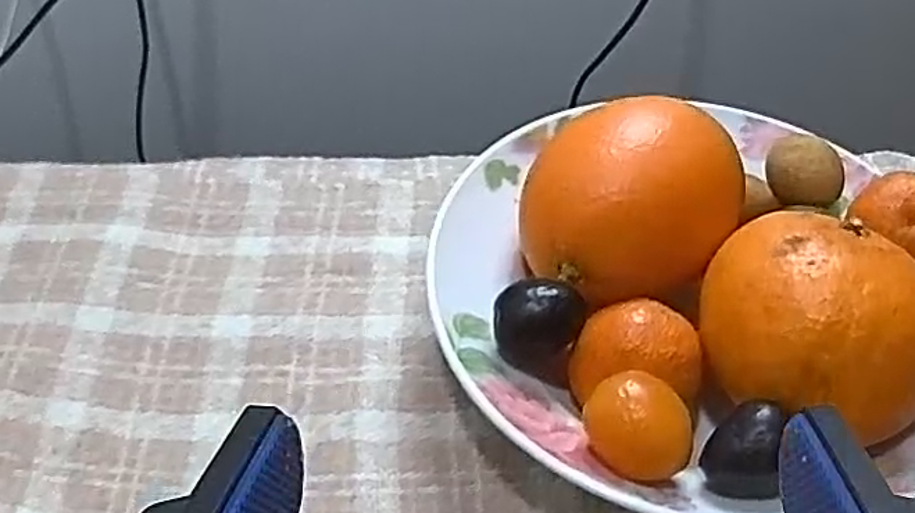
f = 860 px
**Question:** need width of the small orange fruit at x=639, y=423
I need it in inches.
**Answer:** About 1.1 inches

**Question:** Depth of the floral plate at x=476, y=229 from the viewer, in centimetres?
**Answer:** About 26.7 centimetres

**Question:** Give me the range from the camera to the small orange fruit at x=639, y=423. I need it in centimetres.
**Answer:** About 19.9 centimetres

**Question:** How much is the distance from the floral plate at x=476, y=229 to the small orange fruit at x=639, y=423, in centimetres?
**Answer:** About 9.2 centimetres

